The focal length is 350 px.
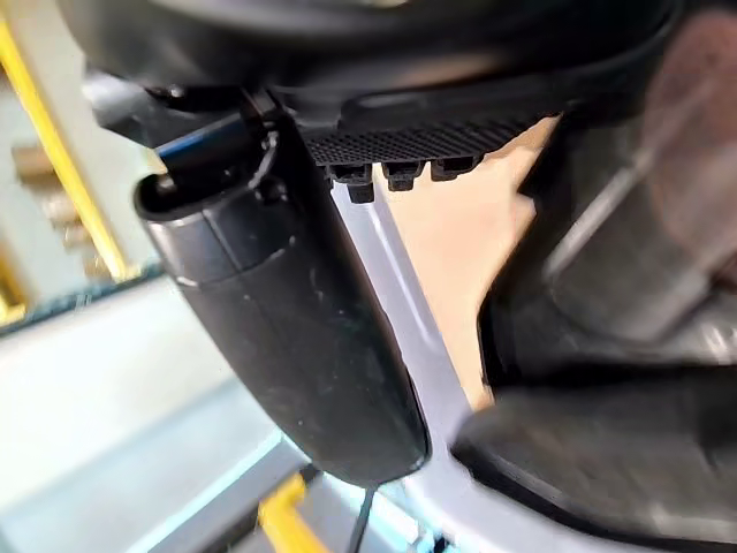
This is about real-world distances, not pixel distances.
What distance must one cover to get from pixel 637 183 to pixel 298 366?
0.088m

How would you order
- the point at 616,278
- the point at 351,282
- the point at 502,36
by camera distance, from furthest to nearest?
1. the point at 616,278
2. the point at 351,282
3. the point at 502,36

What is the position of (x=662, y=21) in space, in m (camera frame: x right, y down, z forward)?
(0.042, -0.038, 0.048)

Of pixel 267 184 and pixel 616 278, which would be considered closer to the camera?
pixel 267 184

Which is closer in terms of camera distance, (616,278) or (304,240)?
(304,240)

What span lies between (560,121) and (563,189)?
0.017 meters

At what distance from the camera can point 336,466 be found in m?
0.087

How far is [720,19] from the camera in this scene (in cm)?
6.7

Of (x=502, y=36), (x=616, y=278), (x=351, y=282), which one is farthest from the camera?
(x=616, y=278)

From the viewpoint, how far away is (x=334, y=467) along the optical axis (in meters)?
0.087

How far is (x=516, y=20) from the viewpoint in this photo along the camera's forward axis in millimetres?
42

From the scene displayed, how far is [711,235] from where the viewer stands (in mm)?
75

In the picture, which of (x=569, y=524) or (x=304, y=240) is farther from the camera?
(x=569, y=524)

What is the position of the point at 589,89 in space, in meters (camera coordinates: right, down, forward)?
(0.033, -0.030, 0.052)

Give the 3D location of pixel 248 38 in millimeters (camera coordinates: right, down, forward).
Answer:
(-14, -29, 41)

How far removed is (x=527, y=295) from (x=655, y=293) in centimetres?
2.9

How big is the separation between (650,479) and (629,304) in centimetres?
5.0

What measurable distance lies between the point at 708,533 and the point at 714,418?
3.3 centimetres

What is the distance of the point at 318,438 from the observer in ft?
0.258

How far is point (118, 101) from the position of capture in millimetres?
47

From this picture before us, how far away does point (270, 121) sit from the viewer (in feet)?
0.165

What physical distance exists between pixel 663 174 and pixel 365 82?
0.244 ft

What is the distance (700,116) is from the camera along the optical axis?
0.074 meters
